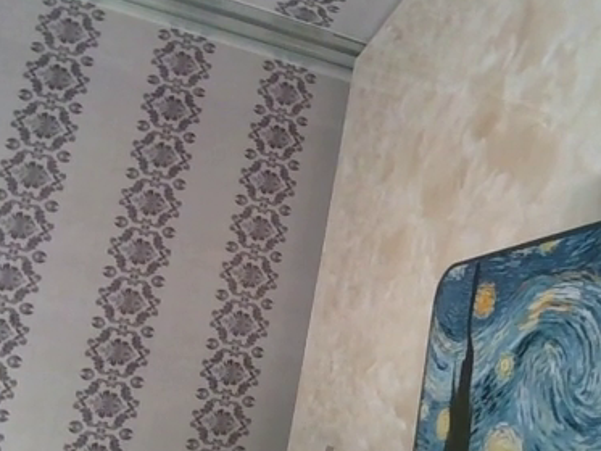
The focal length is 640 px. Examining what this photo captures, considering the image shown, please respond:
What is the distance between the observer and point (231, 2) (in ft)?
2.610

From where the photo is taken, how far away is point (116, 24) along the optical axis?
0.788m

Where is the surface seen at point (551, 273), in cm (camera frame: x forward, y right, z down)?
(18.0, 7.2, 1.4)

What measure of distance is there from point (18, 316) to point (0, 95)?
0.827ft

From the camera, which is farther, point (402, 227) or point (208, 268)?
point (208, 268)

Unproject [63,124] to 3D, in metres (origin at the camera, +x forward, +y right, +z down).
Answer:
(0.751, -0.274, -0.115)

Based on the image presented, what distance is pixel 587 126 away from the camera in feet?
1.010

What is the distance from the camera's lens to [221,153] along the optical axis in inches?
31.28

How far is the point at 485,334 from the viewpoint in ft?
0.676

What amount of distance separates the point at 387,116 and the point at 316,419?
0.991ft

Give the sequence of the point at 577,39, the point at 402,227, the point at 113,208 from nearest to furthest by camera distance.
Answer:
the point at 577,39 < the point at 402,227 < the point at 113,208

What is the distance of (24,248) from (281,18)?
41.1 centimetres

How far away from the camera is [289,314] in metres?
0.777

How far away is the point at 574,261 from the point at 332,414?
1.408 ft

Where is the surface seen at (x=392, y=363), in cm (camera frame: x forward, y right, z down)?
(46.4, 6.8, 10.3)

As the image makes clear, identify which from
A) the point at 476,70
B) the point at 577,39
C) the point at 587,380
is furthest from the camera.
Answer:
the point at 476,70

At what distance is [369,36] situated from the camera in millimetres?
818

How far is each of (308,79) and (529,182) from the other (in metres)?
0.534

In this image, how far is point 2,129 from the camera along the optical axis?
2.400ft

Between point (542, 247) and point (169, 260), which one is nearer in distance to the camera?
point (542, 247)

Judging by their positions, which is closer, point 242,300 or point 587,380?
point 587,380

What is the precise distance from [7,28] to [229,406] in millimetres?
509

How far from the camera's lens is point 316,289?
724 millimetres
